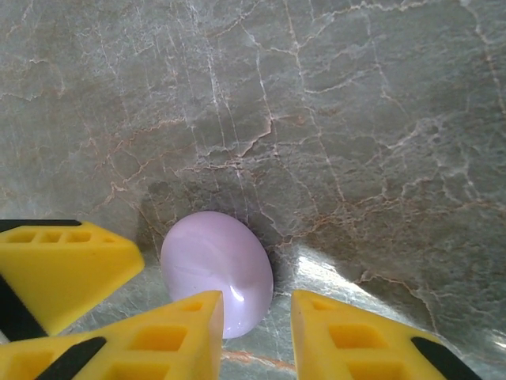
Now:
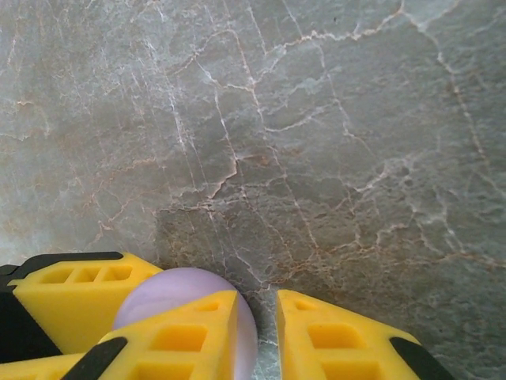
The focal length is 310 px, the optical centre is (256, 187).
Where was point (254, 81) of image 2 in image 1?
[298, 46]
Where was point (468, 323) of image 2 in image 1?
[477, 263]
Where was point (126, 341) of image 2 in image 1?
on the gripper
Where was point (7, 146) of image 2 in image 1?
[10, 105]
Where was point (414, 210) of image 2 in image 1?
[439, 165]
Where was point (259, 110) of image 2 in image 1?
[301, 73]
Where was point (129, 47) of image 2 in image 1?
[168, 8]
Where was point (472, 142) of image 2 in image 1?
[497, 104]
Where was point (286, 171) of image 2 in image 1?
[321, 130]
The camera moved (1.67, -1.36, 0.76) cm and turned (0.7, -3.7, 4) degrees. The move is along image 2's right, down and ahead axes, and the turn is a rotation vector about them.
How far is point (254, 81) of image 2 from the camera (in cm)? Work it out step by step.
Same point in image 1: (298, 46)
Lens distortion: small
Corrected for the turn = (298, 46) rotated by (-0.7, 3.7, -4) degrees = (308, 46)
Shift in x = 308 - 254 = 54 px
Pixels from centre = 308 - 256 = 52 px
Depth = (focal length · move right - pixels from centre · move ahead) / shift = (310 · 1.67 - 52 · 0.76) / 54 = (517.7 - 39.52) / 54 = 478.18 / 54 = 8.9 cm
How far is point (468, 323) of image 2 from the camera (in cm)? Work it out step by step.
Same point in image 1: (477, 263)
Lens distortion: small
Corrected for the turn = (477, 263) rotated by (-0.7, 3.7, -4) degrees = (515, 254)
Shift in y = 254 - 323 = -69 px
Pixels from centre = 254 - 187 = 67 px
Depth = (focal length · move down - pixels from centre · move ahead) / shift = (310 · (-1.36) - 67 · 0.76) / (-69) = (-421.6 - 50.92) / (-69) = -472.52 / (-69) = 6.8 cm
